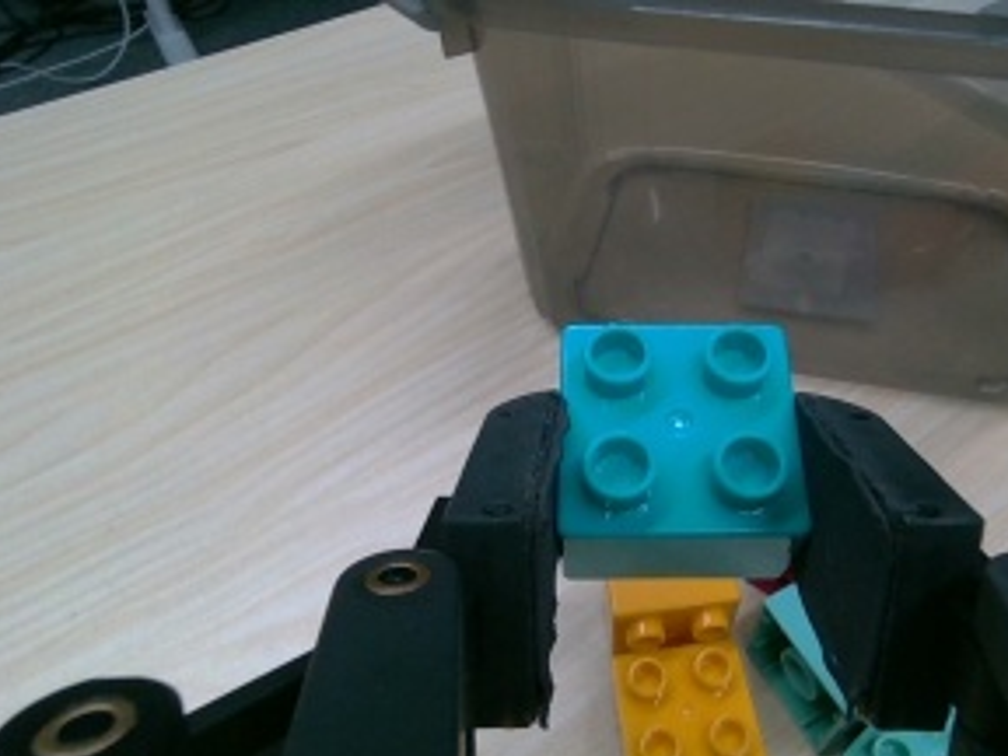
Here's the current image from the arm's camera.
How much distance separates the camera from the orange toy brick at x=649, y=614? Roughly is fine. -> About 182 mm.
